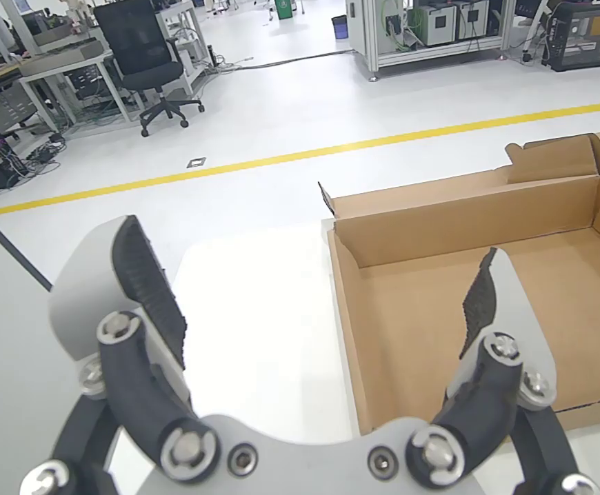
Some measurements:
what is distance between the spot at x=262, y=134 and the spot at x=62, y=98
Report lengths in feet. Reply in plain English.
Answer: Estimated: 8.1ft.
Check which of the spot at x=262, y=134 and the spot at x=62, y=98 is farther from the camera. Reply in plain English.
Answer: The spot at x=62, y=98 is the more distant one.
Determine whether the spot at x=390, y=133 is located at a distance greater than 20ft from the camera. Reply YES or NO.
Answer: NO
What's the spatial distance between the spot at x=356, y=32 and the spot at x=390, y=133, in feet? Reply in plain English.
Answer: 4.9ft or so.
From the camera's point of view, which is nearer: the spot at x=449, y=81 or the spot at x=360, y=240? Reply in plain English.
Answer: The spot at x=360, y=240, it seems.
